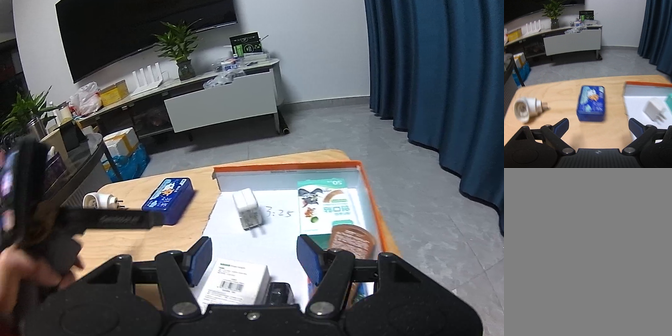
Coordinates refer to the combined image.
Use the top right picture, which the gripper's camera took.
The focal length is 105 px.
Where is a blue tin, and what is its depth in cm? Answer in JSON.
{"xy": [591, 103], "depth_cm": 21.8}
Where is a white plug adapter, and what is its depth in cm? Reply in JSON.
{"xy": [527, 108], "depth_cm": 18.8}
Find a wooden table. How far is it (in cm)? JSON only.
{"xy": [557, 92], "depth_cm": 28.4}
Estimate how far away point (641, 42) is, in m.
1.367
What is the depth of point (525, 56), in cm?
95.0
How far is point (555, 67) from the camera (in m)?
1.116
